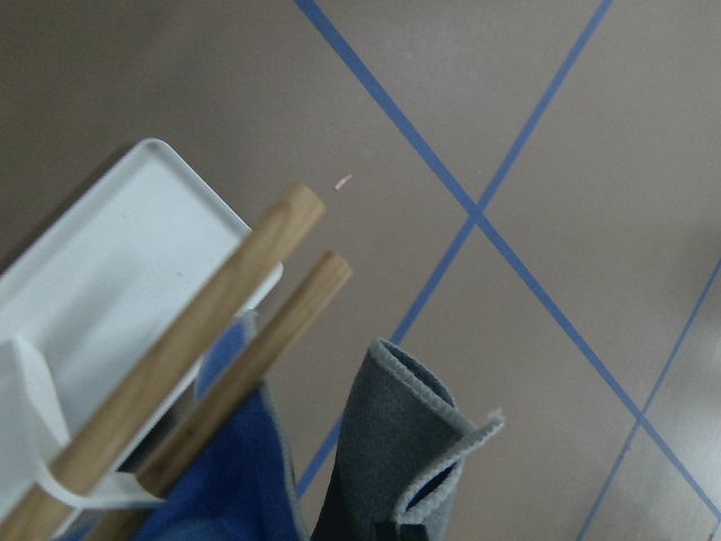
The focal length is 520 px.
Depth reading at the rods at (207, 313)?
roughly 8.1 inches

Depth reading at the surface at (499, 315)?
roughly 17.0 inches

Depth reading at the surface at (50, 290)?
roughly 9.8 inches

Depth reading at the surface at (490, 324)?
roughly 16.8 inches

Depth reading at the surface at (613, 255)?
roughly 20.1 inches

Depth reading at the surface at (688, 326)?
roughly 24.5 inches

